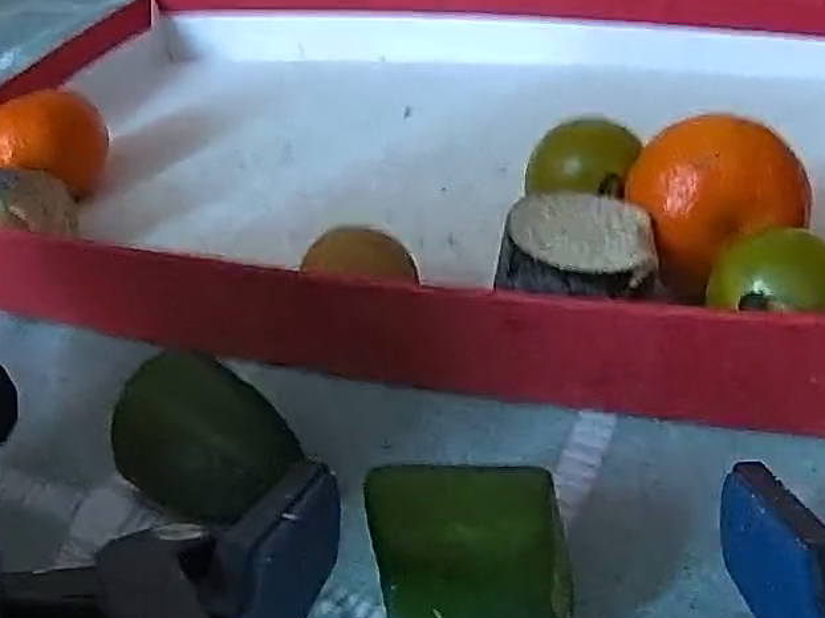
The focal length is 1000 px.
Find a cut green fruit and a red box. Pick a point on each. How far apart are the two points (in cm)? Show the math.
Cut green fruit: at (470, 551), depth ≈ 14.9 cm
Red box: at (211, 82), depth ≈ 38.1 cm
Offset across the image ≈ 16.4 cm
Depth offset = 38.1 − 14.9 = 23.2 cm
Straight-line distance = √(offset across the image² + depth offset²) = √(16.4² + 23.2²) = 28.4 cm
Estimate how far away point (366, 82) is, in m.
0.365
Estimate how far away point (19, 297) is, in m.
0.251
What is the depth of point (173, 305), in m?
0.229
